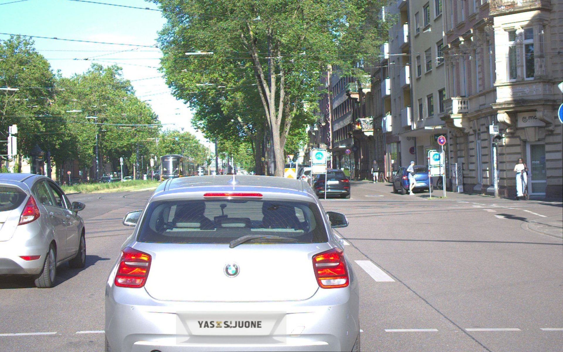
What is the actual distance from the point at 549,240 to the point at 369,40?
1594 inches

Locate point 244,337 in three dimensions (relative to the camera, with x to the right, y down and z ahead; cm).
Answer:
(-22, 102, 623)

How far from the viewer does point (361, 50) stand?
56.8 metres

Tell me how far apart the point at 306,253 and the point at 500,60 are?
40941 millimetres

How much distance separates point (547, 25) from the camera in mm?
40633

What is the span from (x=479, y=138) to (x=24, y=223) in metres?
40.5

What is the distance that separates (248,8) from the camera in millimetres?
53230

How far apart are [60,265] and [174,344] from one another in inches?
275

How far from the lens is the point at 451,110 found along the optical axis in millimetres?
57991

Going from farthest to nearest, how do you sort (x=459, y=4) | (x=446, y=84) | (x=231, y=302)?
(x=446, y=84), (x=459, y=4), (x=231, y=302)

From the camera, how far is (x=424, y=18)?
65.8m

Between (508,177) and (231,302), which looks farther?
(508,177)

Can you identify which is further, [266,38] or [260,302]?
[266,38]

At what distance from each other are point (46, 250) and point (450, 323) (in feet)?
16.1

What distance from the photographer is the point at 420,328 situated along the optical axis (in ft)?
30.7

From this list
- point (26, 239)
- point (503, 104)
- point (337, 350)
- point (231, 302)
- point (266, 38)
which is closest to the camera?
point (337, 350)

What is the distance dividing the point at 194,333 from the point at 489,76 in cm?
4228

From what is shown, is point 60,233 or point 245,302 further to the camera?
point 60,233

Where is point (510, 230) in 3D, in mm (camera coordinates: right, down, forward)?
(5310, 1314, 23077)

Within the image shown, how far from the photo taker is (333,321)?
20.2ft

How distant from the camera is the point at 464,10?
52.8 m

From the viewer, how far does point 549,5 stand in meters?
40.5

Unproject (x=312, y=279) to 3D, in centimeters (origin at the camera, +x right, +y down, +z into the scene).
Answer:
(20, 66, 622)
